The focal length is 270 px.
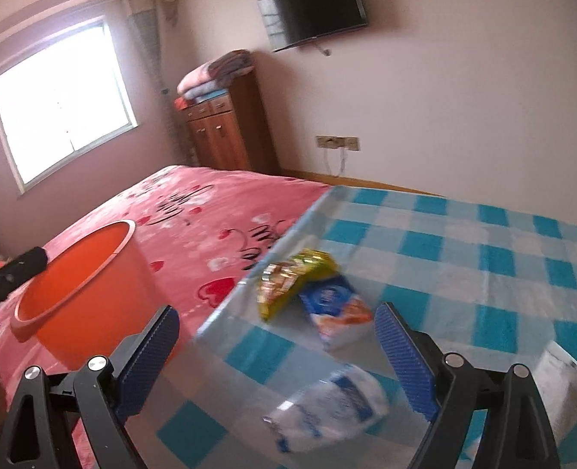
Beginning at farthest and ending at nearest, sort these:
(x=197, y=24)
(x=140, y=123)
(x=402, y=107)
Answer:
1. (x=140, y=123)
2. (x=197, y=24)
3. (x=402, y=107)

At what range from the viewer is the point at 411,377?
75 mm

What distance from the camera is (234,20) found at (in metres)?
1.587

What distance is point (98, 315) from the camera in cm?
20.0

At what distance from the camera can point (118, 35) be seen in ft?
5.624

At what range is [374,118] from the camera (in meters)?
1.414

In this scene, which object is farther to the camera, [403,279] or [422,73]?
[422,73]

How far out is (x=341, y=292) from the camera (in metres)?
0.264

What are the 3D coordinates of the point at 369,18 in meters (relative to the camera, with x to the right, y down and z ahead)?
(0.447, -1.154, 1.018)

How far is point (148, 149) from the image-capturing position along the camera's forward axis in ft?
7.873

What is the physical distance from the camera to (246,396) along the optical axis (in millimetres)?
211

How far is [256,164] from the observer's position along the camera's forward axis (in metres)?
2.096

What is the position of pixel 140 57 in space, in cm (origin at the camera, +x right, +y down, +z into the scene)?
(-152.1, -184.5, 197.4)

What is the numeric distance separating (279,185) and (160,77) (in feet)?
7.647

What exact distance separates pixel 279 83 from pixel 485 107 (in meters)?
1.400

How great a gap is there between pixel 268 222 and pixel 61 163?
97.40 inches

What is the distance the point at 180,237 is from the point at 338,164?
53.10 inches

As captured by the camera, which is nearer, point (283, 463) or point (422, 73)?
point (283, 463)

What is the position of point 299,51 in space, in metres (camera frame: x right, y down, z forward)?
(0.080, -1.205, 1.448)

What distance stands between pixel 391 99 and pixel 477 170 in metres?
0.612

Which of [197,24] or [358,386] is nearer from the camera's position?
[358,386]

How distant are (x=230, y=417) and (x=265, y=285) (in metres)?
0.154

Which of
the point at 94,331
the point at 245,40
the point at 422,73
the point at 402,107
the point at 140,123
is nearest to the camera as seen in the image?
the point at 94,331
